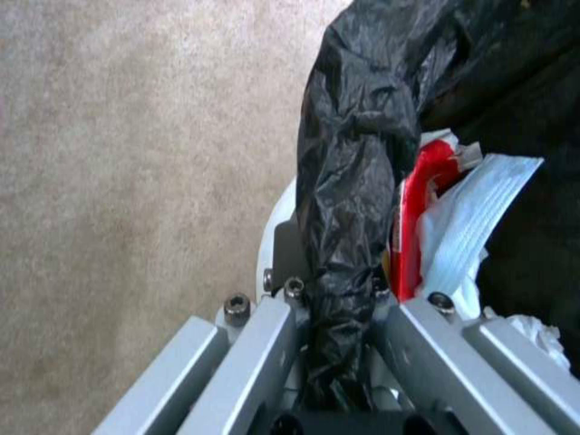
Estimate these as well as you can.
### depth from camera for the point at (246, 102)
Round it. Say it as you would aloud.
fifty-five centimetres

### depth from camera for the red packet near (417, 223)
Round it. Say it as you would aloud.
seventeen centimetres

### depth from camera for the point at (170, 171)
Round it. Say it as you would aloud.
forty-nine centimetres

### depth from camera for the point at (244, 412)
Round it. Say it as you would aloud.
seven centimetres

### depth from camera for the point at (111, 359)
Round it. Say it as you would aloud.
forty centimetres

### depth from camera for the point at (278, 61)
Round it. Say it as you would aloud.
fifty-eight centimetres

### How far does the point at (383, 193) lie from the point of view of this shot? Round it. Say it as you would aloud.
ten centimetres

